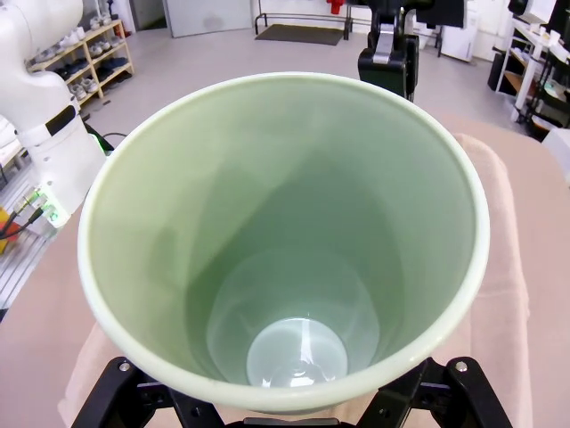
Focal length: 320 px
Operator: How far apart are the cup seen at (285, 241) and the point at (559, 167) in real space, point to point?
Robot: approximately 43.3 cm
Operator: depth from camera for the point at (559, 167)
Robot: approximately 33.5 cm
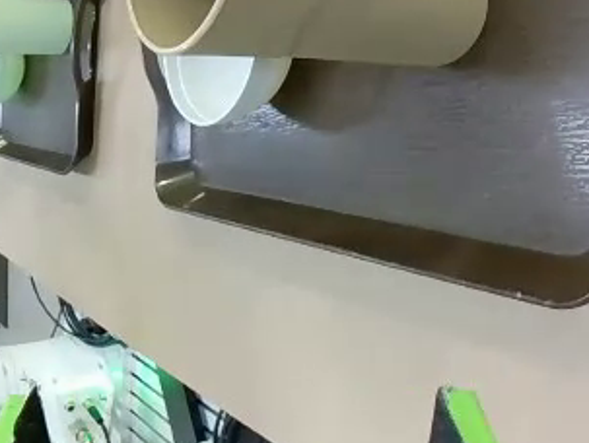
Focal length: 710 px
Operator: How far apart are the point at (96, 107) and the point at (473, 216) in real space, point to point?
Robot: approximately 47.9 cm
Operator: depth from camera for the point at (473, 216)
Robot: approximately 35.2 cm
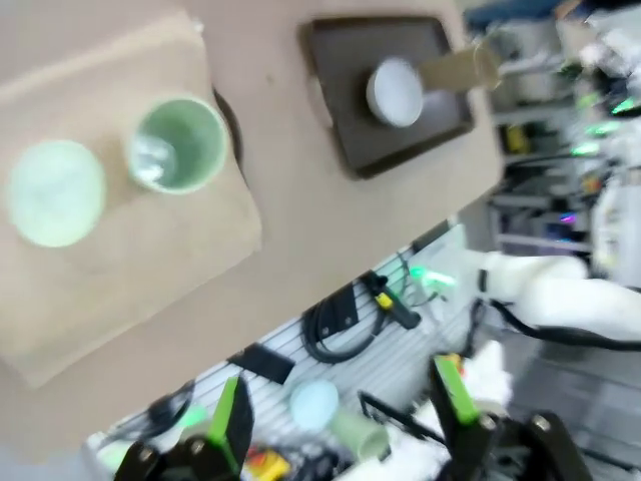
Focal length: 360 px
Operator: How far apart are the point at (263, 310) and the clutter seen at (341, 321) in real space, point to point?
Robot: approximately 30.0 cm
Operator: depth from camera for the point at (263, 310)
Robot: approximately 58.4 cm
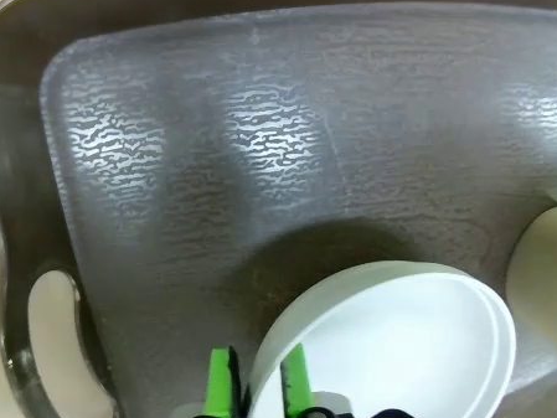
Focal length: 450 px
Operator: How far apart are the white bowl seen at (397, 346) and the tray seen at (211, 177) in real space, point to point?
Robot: approximately 10.3 cm
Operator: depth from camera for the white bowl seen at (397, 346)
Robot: approximately 17.8 cm
